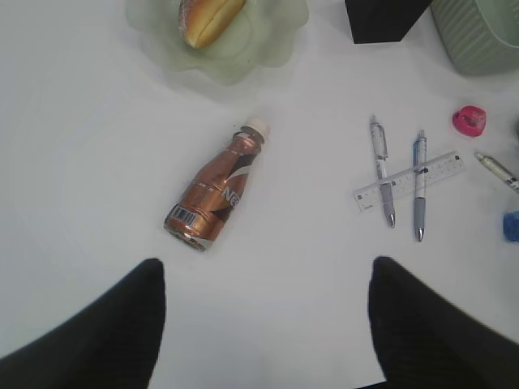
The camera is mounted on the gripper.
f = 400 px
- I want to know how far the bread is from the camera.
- 18.6 inches
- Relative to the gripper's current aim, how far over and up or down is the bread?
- 2.8 inches left, then 3.2 inches up
